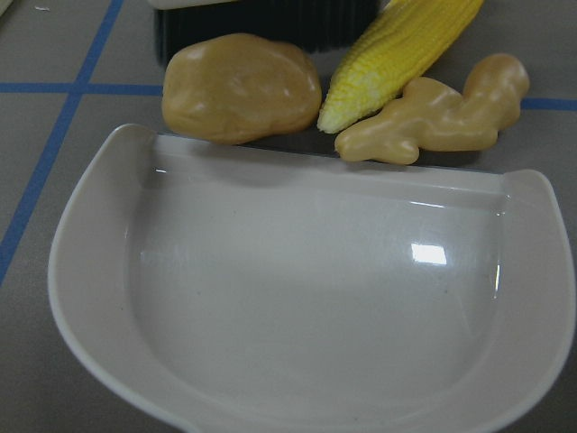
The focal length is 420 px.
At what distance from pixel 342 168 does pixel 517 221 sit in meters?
0.100

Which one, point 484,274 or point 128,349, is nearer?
point 128,349

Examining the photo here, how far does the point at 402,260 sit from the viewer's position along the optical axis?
0.736ft

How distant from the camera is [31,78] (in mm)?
303

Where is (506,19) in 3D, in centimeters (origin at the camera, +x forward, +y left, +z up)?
(32.9, -17.1, 15.7)

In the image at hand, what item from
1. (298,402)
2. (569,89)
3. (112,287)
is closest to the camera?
(298,402)

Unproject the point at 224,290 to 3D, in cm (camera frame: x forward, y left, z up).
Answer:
(21.7, 3.4, -3.7)

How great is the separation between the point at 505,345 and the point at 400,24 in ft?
0.607

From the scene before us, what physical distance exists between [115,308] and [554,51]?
13.54 inches

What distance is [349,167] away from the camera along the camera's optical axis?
0.251m

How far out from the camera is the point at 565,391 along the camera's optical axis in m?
0.190

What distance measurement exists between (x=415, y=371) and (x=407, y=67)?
16.9 centimetres

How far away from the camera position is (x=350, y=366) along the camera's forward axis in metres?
0.197

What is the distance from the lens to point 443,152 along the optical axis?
263 mm

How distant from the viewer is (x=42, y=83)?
30.0cm

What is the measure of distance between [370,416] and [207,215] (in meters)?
0.134

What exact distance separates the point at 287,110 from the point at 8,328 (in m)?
0.182

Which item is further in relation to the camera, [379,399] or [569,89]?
[569,89]

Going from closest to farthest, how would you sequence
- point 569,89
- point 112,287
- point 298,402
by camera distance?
point 298,402 < point 112,287 < point 569,89

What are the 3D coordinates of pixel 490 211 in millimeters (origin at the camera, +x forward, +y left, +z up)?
(238, -115, 4)

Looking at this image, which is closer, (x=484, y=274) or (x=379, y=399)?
(x=379, y=399)

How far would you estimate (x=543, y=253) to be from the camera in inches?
7.83

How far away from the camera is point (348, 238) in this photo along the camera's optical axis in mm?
232
